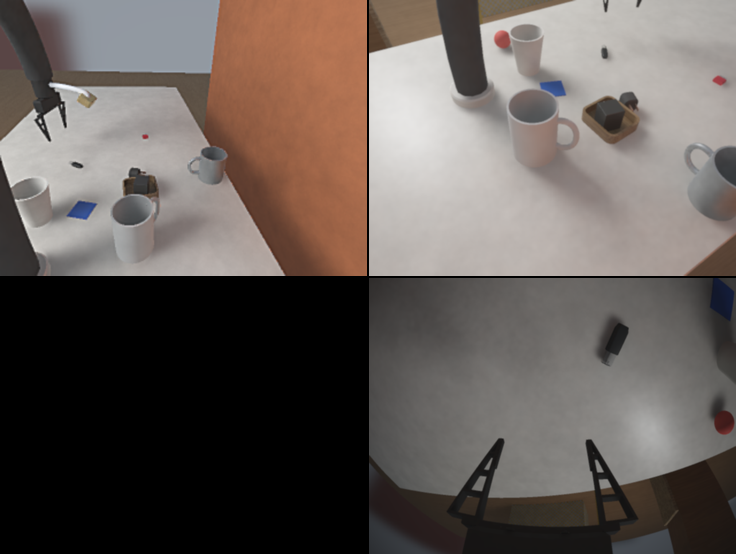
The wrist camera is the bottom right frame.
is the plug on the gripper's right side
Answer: Yep.
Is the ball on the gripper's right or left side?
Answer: Right.
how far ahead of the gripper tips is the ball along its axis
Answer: Roughly 24 mm.
